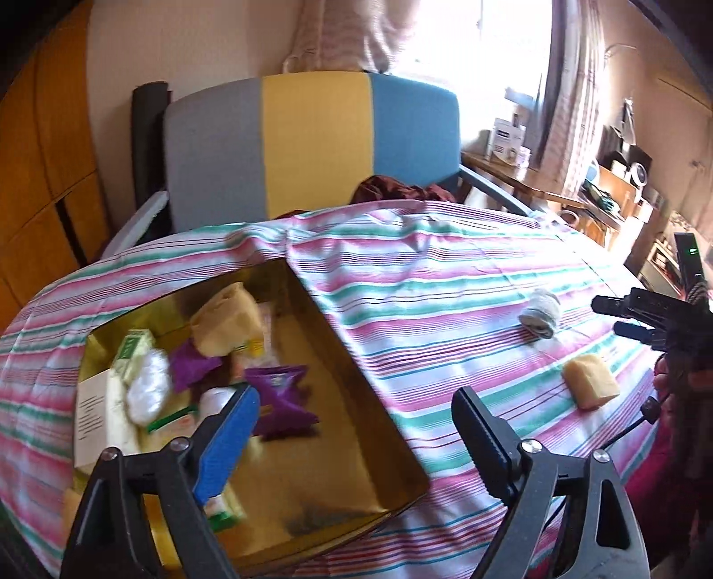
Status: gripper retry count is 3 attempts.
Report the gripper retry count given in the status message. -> 3 attempts
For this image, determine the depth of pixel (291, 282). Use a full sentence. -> The camera is separated from pixel (291, 282) by 30.2 cm.
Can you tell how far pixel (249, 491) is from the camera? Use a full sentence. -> Along the camera's viewing axis, pixel (249, 491) is 17.3 cm out.
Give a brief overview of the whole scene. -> A robot's arms reach over a cloth-covered surface with an open container of assorted items on it, and a few more items lie on the cloth. Behind it are a multicoloured padded backrest, a bright window with curtains, and a cluttered side table.
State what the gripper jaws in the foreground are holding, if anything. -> Nothing; they are open.
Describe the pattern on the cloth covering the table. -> The cloth has stripes in pink, green, white and dark tones.
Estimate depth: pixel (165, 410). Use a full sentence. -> The range from the camera to pixel (165, 410) is 21.2 cm.
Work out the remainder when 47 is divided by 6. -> The remainder is 5.
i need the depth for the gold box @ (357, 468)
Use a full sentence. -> Looking through the camera, the gold box @ (357, 468) is about 19.5 cm away.
